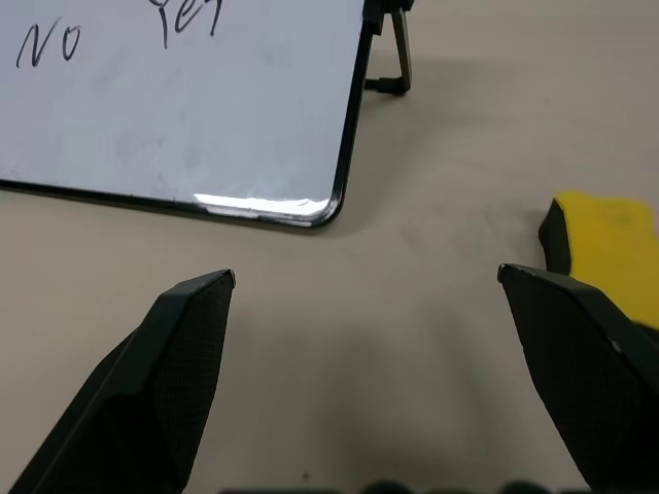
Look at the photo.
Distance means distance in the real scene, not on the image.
point (279, 32) distance from point (393, 369) - 154 millimeters
point (455, 237) range from camera - 169 millimeters
point (356, 219) depth - 180 millimeters
distance from camera to point (282, 178) - 173 millimeters
point (217, 49) camera range - 191 millimeters
measured depth of point (563, 202) - 150 millimeters
point (279, 32) z-depth - 185 millimeters
